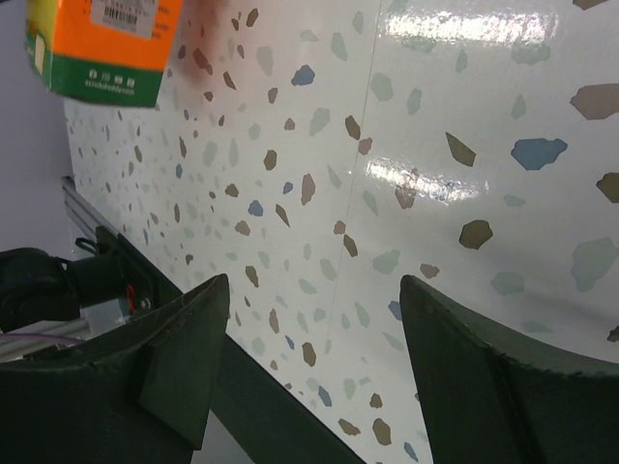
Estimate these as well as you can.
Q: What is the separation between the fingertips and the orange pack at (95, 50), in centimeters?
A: 19.6 cm, roughly.
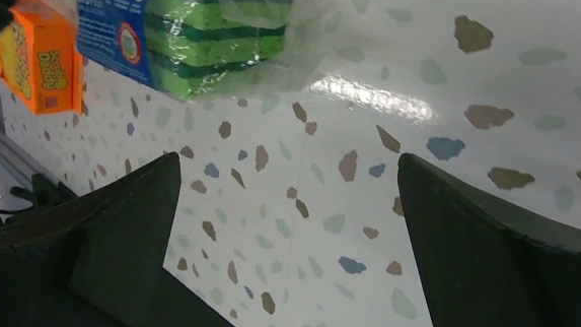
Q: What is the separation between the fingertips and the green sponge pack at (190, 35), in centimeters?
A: 8.8 cm, roughly.
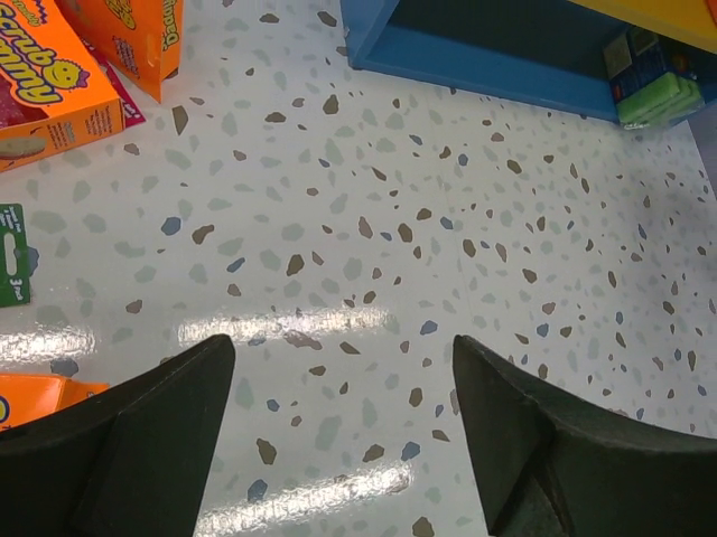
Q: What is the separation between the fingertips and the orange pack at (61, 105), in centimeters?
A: 25.3 cm, roughly.
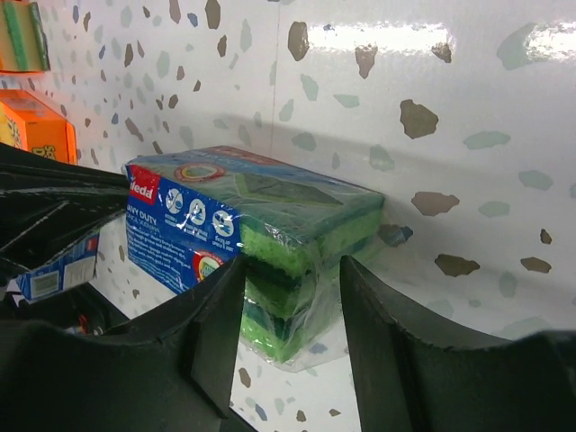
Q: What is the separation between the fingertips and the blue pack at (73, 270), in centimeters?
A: 39.4 cm, roughly.
